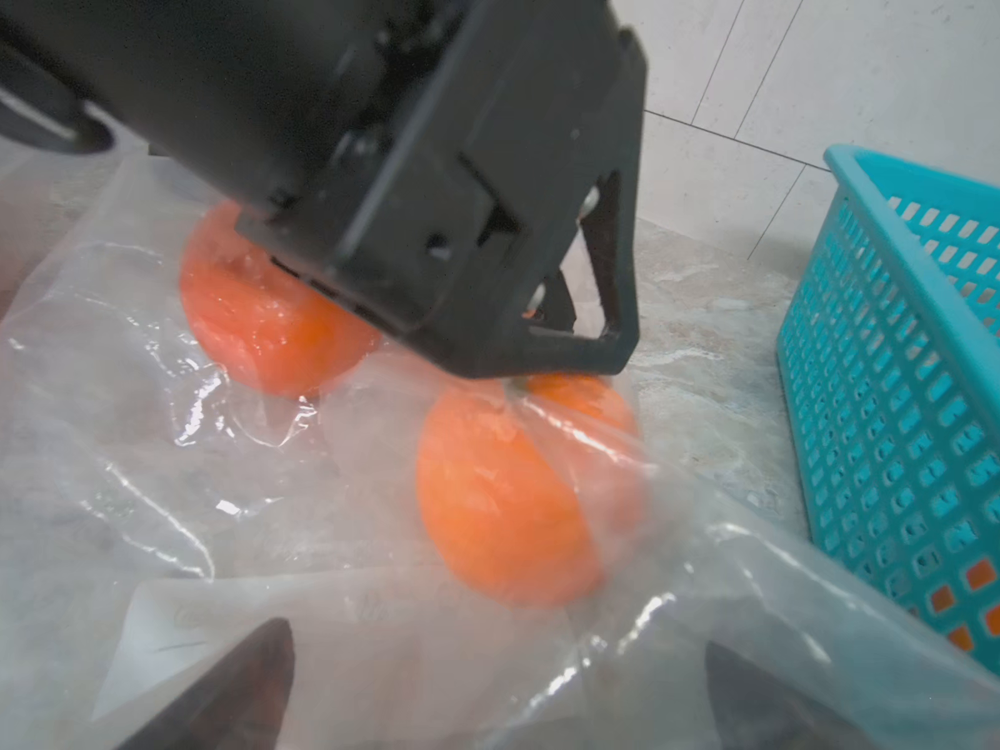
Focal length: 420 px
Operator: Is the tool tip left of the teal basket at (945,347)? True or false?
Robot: True.
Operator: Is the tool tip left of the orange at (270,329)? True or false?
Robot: False.
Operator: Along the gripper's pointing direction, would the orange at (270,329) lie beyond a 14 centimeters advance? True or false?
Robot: False.
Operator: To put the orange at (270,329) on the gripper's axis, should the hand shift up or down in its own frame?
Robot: up
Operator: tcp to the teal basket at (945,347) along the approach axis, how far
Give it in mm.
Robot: 53
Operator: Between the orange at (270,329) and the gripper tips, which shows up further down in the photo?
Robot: The gripper tips.
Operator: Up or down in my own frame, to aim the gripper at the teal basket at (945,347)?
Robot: up
